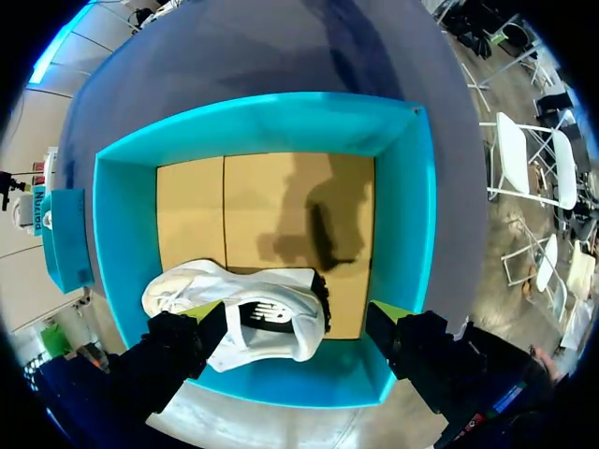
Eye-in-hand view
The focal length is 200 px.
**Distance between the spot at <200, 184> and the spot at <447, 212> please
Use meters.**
roughly 0.388m

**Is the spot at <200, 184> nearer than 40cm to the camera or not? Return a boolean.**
true

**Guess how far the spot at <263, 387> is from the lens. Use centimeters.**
roughly 17.4cm

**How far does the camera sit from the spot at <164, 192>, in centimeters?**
roughly 28.3cm

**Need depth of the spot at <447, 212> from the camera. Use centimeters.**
roughly 24.4cm

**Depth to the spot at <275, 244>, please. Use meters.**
roughly 0.273m

